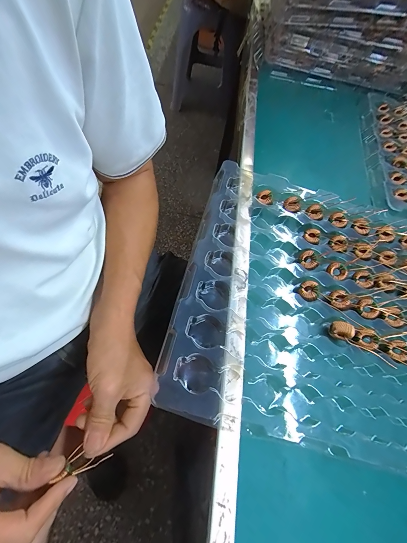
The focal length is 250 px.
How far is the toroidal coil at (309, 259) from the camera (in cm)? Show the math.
Endpoints: (298, 260), (318, 260)
Physical size ≈ 2.3 cm
Apparent size = 318 − 298 = 20 px
Distance = focal length × physical size / apparent size = 250 × 2.3 / 20 = 28.8 cm
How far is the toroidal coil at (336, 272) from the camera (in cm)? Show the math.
Endpoints: (329, 263), (346, 278)
Physical size ≈ 2.5 cm
Apparent size = √((346 − 329)² + (278 − 263)²) = 23 px
Distance = focal length × physical size / apparent size = 250 × 2.5 / 23 = 27.2 cm
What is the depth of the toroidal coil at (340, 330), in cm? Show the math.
Endpoints: (328, 330), (355, 330)
Physical size ≈ 2.8 cm
Apparent size = 355 − 328 = 27 px
Distance = focal length × physical size / apparent size = 250 × 2.8 / 27 = 25.9 cm
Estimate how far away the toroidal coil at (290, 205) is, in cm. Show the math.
Endpoints: (282, 204), (301, 204)
Physical size ≈ 2.3 cm
Apparent size = 301 − 282 = 19 px
Distance = focal length × physical size / apparent size = 250 × 2.3 / 19 = 30.3 cm
